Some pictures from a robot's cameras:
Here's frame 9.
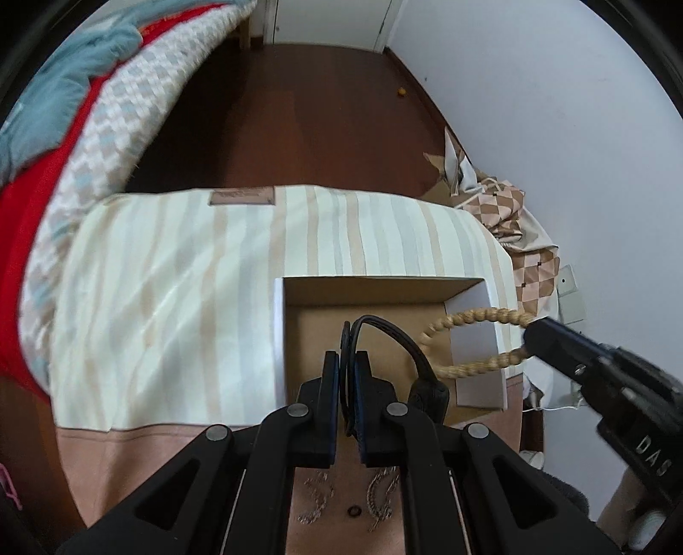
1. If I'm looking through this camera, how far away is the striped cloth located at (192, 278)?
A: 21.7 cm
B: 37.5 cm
A
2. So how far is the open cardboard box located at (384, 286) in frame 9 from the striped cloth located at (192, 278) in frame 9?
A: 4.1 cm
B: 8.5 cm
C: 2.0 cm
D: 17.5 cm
D
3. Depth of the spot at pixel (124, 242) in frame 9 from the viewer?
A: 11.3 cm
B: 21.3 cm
B
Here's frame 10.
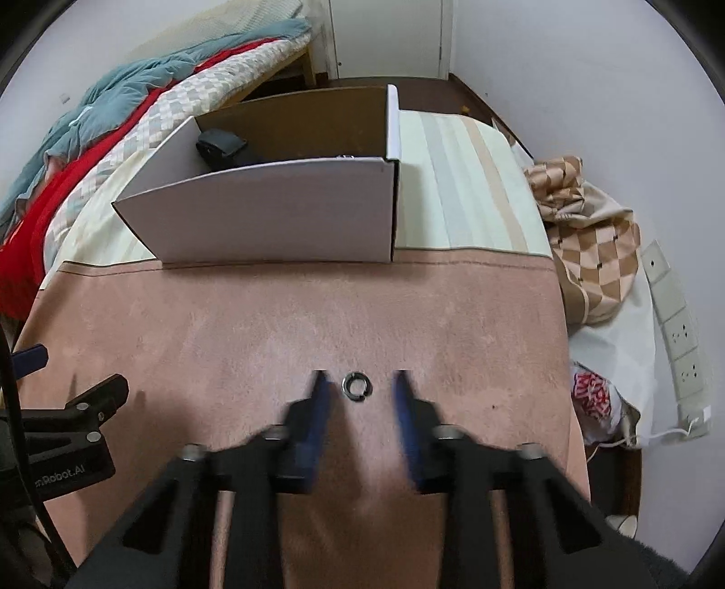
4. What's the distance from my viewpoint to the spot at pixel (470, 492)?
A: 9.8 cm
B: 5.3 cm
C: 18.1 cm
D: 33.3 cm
B
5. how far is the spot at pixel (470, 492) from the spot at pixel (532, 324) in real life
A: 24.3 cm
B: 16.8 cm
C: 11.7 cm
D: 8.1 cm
C
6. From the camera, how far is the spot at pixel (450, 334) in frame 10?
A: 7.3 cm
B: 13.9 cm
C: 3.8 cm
B
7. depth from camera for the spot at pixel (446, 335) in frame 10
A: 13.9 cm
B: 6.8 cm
A
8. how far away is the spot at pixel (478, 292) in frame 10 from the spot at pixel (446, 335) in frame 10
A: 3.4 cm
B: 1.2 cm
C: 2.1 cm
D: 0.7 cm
A
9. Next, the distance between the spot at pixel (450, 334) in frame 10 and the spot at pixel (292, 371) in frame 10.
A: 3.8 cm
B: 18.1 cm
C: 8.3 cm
C
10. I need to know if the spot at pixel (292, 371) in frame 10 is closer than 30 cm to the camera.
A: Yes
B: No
A
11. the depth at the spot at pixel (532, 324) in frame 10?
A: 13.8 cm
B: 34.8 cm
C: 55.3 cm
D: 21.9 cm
A
